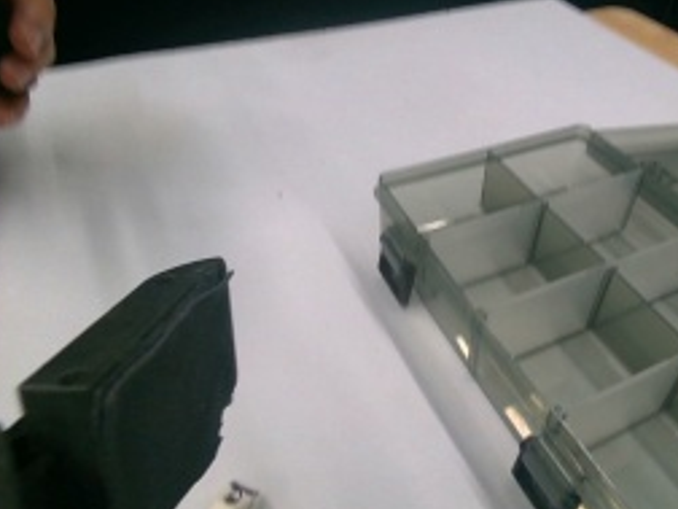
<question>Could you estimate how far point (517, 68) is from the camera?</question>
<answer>45.8 cm</answer>
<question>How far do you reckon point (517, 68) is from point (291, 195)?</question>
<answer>23.7 cm</answer>
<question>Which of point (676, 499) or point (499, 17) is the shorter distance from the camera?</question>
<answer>point (676, 499)</answer>
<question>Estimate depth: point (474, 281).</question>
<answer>28.2 cm</answer>
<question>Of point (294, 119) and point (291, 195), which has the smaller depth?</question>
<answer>point (291, 195)</answer>
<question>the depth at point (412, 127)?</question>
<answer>39.4 cm</answer>
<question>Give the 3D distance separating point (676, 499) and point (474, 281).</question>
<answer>12.6 cm</answer>
